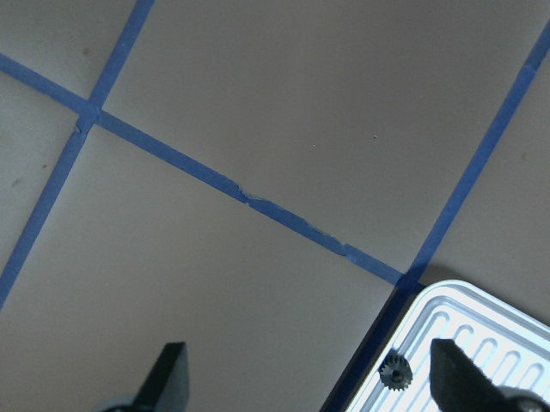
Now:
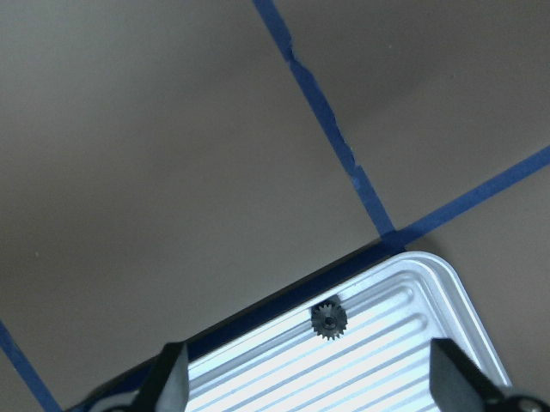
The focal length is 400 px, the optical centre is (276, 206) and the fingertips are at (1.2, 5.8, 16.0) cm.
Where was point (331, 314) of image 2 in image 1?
[394, 369]
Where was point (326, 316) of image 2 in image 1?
[391, 371]
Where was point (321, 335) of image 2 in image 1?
[396, 389]
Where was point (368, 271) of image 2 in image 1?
[404, 317]
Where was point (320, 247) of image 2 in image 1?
[355, 320]
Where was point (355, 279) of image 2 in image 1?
[398, 328]
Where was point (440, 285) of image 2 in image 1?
[464, 294]
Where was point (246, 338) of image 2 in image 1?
out of view
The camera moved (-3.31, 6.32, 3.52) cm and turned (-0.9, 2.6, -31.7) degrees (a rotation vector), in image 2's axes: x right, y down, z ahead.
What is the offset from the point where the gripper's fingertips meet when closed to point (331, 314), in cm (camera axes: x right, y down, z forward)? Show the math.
In image 1: (394, 369)
Lens distortion: small
Corrected for the turn = (394, 369) rotated by (0.9, -2.6, 31.7) degrees = (275, 393)
Disparity in y = 393 - 314 = 79 px
Pixels from centre = 393 - 206 = 187 px
Depth = (focal length * move down - pixels from centre * move ahead) / disparity = (400 * 6.32 - 187 * 3.52) / 79 = (2528 - 658.24) / 79 = 1869.76 / 79 = 23.7 cm
Right of the camera = (x - centre x) * depth / focal length = (331 - 276) * 23.7 / 400 = 3.3 cm
Down from the camera = (y - centre y) * depth / focal length = (314 - 206) * 23.7 / 400 = 6.4 cm
From the fingertips = (right, down, depth) - fingertips = (3.3, 6.4, 23.7) - (1.2, 5.8, 16.0) = (2.1, 0.6, 7.7) cm
Between the fingers? no
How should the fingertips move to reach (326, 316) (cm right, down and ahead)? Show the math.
In image 1: (391, 371)
Lens distortion: small
Corrected for the turn = (391, 371) rotated by (0.9, -2.6, 31.7) degrees = (272, 393)
Disparity in y = 393 - 316 = 77 px
Pixels from centre = 393 - 206 = 187 px
Depth = (focal length * move down - pixels from centre * move ahead) / disparity = (400 * 6.32 - 187 * 3.52) / 77 = (2528 - 658.24) / 77 = 1869.76 / 77 = 24.3 cm
Right of the camera = (x - centre x) * depth / focal length = (326 - 276) * 24.3 / 400 = 3.0 cm
Down from the camera = (y - centre y) * depth / focal length = (316 - 206) * 24.3 / 400 = 6.7 cm
From the fingertips = (right, down, depth) - fingertips = (3.0, 6.7, 24.3) - (1.2, 5.8, 16.0) = (1.8, 0.9, 8.3) cm
Between the fingers? no
